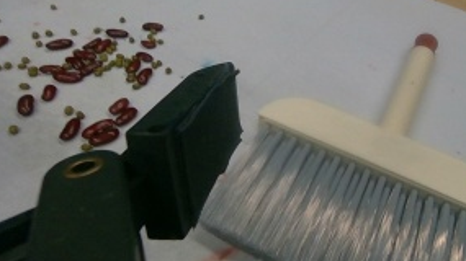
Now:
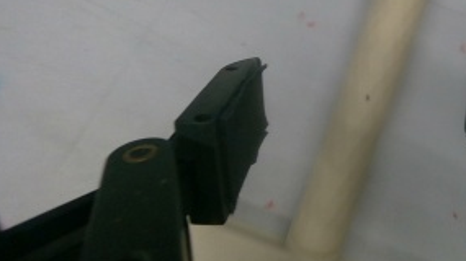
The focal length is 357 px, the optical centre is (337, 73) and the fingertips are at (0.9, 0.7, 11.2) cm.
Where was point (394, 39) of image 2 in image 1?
[422, 68]
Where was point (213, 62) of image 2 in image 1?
[322, 74]
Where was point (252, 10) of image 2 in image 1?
[342, 56]
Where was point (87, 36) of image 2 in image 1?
[257, 53]
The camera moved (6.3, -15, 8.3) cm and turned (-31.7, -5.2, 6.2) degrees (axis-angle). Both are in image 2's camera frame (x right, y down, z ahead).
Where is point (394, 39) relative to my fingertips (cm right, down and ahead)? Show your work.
In image 1: (422, 68)
Lens distortion: small
Without the rotation = (422, 68) rotated by (31.7, 5.2, -6.2) degrees = (465, -173)
Shift in y = -173 − 39 = -212 px
Pixels from centre = -173 − 73 = -246 px
Depth = (focal length × move down − pixels from centre × move ahead) / shift = (357 × (-15) − (-246) × 8.3) / (-212) = (-5355 − (-2041.8)) / (-212) = -3313.2 / (-212) = 15.6 cm
Right of the camera = (x − centre x) × depth / focal length = (394 − 337) × 15.6 / 357 = 2.5 cm
Down from the camera = (y − centre y) × depth / focal length = (39 − 73) × 15.6 / 357 = -1.5 cm
Offset = (right, down, depth) − fingertips = (2.5, -1.5, 15.6) − (0.9, 0.7, 11.2) = (1.6, -2.2, 4.4) cm
Between the fingers? no
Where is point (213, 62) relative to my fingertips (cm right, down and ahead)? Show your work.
In image 1: (322, 74)
Lens distortion: small
Without the rotation = (322, 74) rotated by (31.7, 5.2, -6.2) degrees = (343, -146)
Shift in y = -146 − 62 = -208 px
Pixels from centre = -146 − 73 = -219 px
Depth = (focal length × move down − pixels from centre × move ahead) / shift = (357 × (-15) − (-219) × 8.3) / (-208) = (-5355 − (-1817.7)) / (-208) = -3537.3 / (-208) = 17.0 cm
Right of the camera = (x − centre x) × depth / focal length = (213 − 337) × 17.0 / 357 = -5.9 cm
Down from the camera = (y − centre y) × depth / focal length = (62 − 73) × 17.0 / 357 = -0.5 cm
Offset = (right, down, depth) − fingertips = (-5.9, -0.5, 17.0) − (0.9, 0.7, 11.2) = (-6.8, -1.2, 5.8) cm
Between the fingers? no
